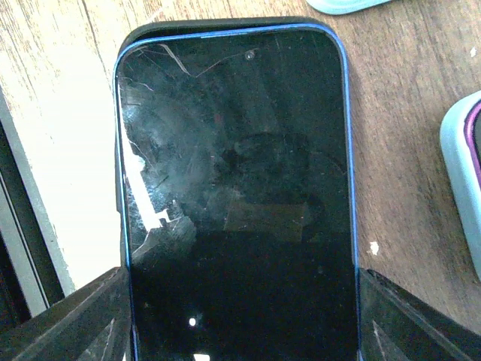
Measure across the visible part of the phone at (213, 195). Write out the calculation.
Actual size ~ 7.1 cm
Endpoints: (121, 199), (353, 190)
Size in the image = sqrt((353 - 121)**2 + (199 - 190)**2) = 232 px
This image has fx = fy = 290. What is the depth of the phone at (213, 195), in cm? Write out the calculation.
Depth = focal length * actual size / size in the image = 290 * 7.1 / 232 = 8.9 cm
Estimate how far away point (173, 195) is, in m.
0.090
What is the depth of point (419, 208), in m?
0.106
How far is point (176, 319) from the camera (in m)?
0.090
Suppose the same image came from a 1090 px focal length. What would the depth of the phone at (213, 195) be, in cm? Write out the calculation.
Depth = focal length * actual size / size in the image = 1090 * 7.1 / 232 = 33.4 cm
